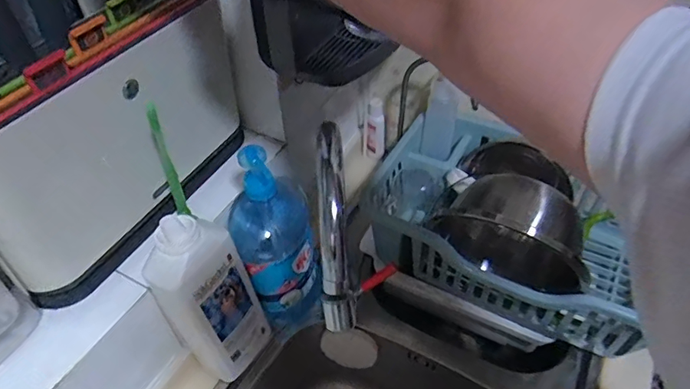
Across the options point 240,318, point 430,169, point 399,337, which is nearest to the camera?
point 240,318

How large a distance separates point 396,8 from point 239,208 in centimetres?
37.8

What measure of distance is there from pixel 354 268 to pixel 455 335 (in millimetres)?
217

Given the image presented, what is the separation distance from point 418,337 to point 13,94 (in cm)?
55.2

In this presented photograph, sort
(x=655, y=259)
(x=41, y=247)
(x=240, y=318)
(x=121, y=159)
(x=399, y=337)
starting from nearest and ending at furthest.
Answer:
1. (x=655, y=259)
2. (x=41, y=247)
3. (x=121, y=159)
4. (x=240, y=318)
5. (x=399, y=337)

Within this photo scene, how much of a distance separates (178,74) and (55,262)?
0.234 m

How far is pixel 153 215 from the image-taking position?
0.563 m

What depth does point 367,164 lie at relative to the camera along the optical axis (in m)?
0.935

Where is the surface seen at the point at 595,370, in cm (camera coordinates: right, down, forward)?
(32.5, 22.8, 62.7)

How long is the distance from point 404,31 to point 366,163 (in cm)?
66.2

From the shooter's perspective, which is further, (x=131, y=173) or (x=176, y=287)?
(x=131, y=173)

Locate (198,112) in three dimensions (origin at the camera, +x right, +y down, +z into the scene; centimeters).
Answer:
(-17.9, -10.0, 58.6)

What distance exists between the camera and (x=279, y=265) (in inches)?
23.00

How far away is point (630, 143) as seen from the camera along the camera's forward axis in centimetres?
19.4

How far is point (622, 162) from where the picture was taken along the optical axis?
199 mm

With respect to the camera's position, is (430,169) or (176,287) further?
(430,169)

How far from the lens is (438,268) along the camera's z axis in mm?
702

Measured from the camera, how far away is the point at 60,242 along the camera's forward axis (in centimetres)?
48.6

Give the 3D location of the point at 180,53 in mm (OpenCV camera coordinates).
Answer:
(-179, -154, 524)

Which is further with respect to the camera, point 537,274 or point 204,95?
point 537,274

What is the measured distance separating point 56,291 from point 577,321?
64.4 cm

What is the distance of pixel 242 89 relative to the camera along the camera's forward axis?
653mm

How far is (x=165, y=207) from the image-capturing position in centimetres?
56.8
